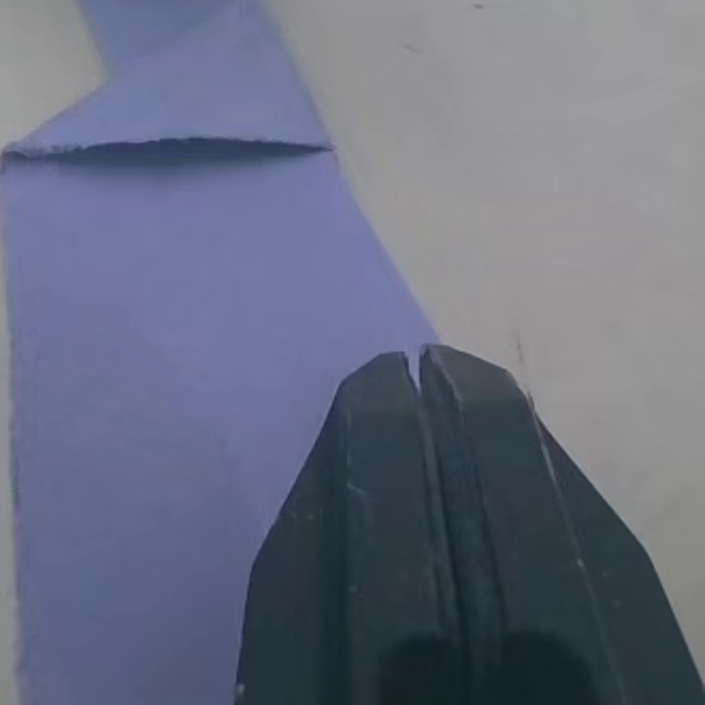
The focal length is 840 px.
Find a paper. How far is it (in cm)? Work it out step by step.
Position in the image: (203, 282)
Opposite edges: (13, 341), (426, 322)
Apparent size = √((426 − 13)² + (341 − 322)²) = 413 px
Physical size ≈ 5.2 cm
Distance = focal length × physical size / apparent size = 840 × 5.2 / 413 = 10.6 cm
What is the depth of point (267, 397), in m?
0.104
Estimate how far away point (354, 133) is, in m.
0.133
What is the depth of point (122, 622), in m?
0.086
